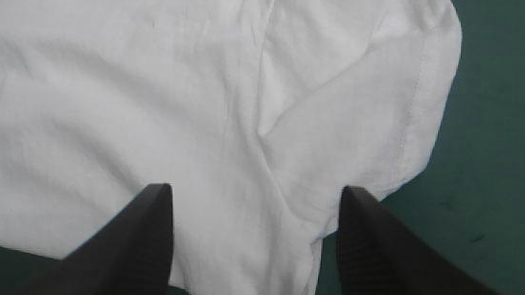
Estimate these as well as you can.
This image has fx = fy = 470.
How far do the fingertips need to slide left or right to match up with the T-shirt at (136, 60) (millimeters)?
left 71 mm
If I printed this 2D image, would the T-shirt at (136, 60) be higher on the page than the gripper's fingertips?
yes
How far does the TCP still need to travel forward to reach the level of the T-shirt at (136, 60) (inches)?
6.9 in
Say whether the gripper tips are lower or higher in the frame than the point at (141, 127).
lower
